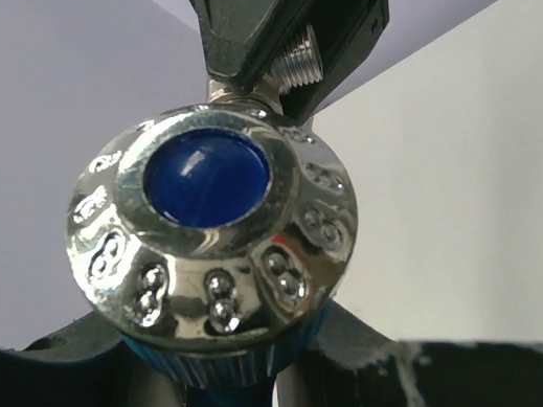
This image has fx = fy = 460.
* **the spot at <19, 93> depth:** 68.7 centimeters
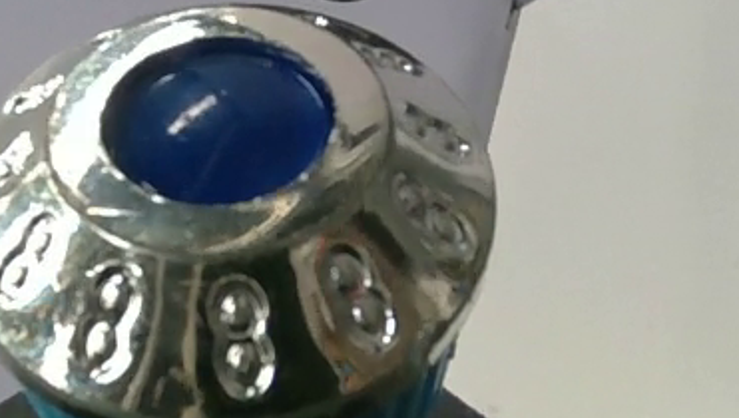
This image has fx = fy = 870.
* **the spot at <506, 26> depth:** 108.0 centimeters
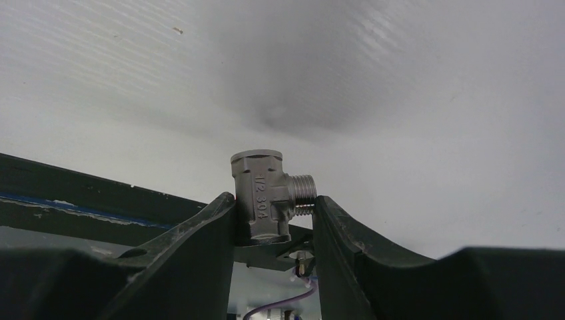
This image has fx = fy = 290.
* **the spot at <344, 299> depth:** 7.4 centimeters
